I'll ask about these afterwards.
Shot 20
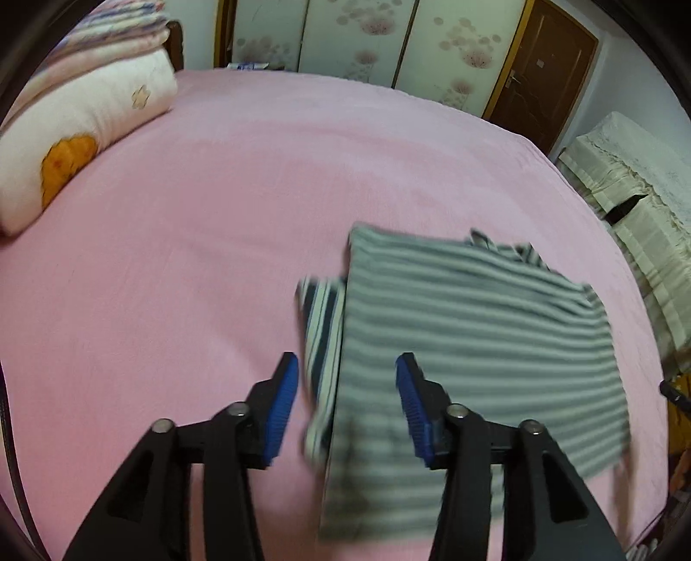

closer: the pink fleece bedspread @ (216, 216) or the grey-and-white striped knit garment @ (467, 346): The grey-and-white striped knit garment.
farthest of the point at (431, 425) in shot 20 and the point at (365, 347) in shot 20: The point at (365, 347) in shot 20.
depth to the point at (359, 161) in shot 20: 15.7 inches.
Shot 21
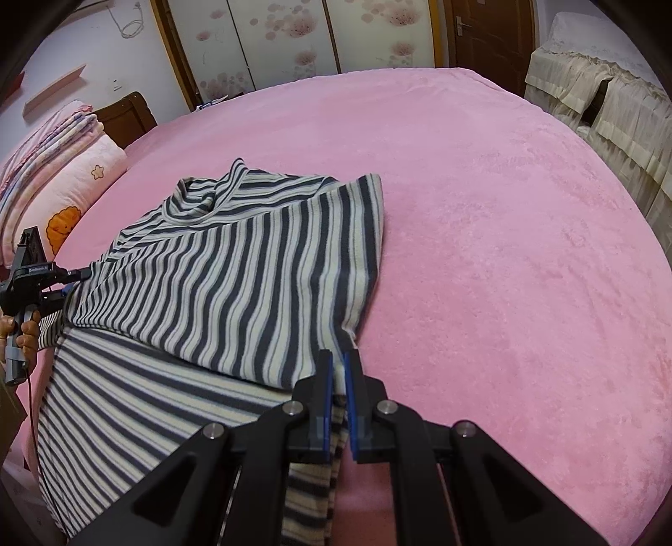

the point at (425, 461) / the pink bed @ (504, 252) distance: 6.6 inches.
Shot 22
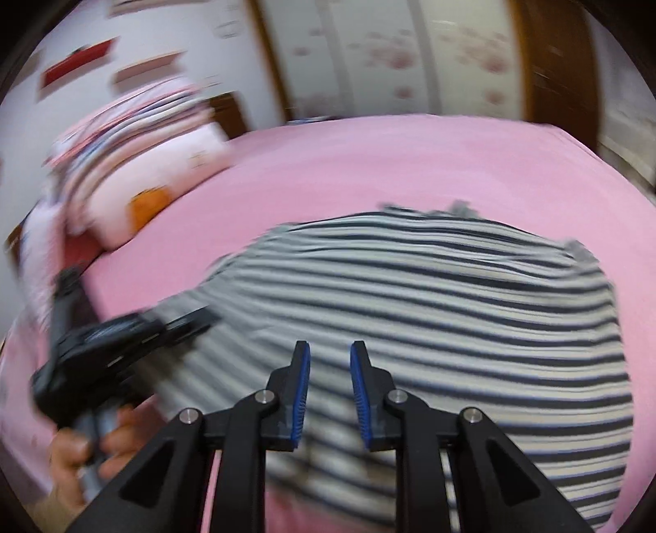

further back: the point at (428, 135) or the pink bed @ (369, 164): The point at (428, 135).
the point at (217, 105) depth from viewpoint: 49.8 inches.
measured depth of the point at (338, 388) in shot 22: 6.4 inches.
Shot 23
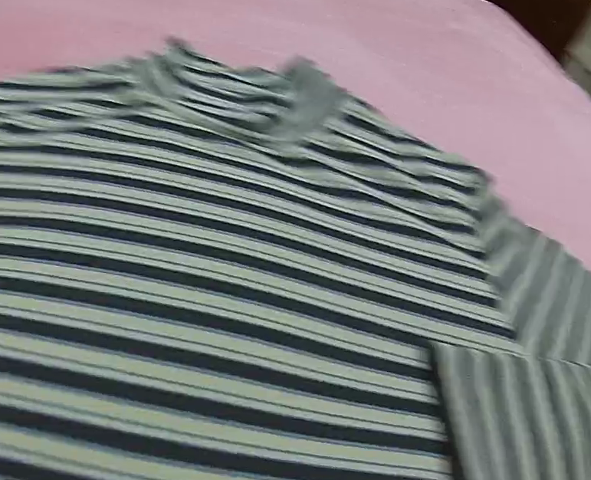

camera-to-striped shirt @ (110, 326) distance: 6.2 inches.
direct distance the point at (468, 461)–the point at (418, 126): 10.1 inches.
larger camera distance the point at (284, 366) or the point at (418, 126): The point at (418, 126).
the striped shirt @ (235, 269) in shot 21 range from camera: 7.4 inches.
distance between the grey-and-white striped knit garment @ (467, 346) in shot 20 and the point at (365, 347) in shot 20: 3.6 inches.
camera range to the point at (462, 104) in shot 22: 50.7 inches.
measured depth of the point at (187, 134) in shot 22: 27.1 inches.
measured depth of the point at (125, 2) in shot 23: 16.8 inches.
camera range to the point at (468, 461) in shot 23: 6.4 inches.
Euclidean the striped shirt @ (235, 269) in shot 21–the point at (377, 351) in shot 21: 4.8 inches.
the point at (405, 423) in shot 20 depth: 6.7 inches.
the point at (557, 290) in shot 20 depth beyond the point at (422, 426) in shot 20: 8.3 inches.
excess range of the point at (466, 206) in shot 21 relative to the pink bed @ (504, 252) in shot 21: 1.4 inches.
